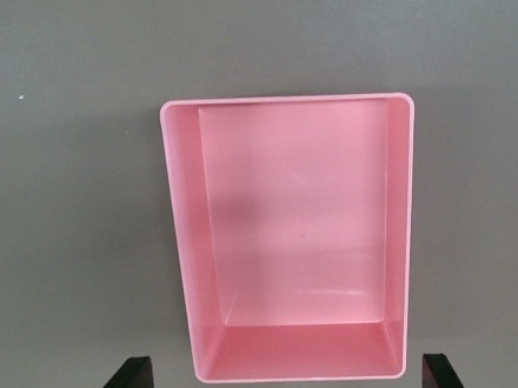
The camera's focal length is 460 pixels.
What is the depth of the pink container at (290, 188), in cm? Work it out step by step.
Actual size ≈ 32.4 cm
Edge pixels: (286, 98), (294, 379)
Size in the image = √((294 − 286)² + (379 − 98)²) = 281 px
Distance = focal length × actual size ÷ size in the image = 460 × 32.4 ÷ 281 = 53.0 cm
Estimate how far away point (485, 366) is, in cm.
63.2
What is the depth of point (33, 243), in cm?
57.8
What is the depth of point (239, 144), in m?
0.538
